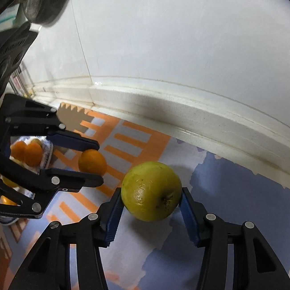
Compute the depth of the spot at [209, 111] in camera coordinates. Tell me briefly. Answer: 15.2 cm or so.
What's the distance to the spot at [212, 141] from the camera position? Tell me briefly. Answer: 17.3 cm.
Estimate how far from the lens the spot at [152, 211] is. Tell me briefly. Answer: Close to 9.2 cm.
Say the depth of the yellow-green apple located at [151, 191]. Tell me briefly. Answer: 9.2 cm, roughly.
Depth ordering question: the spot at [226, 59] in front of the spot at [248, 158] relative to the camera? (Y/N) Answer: Y
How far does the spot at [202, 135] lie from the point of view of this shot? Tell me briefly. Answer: Its depth is about 18.1 cm.
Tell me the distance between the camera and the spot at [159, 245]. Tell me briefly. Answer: Its depth is about 10.3 cm.
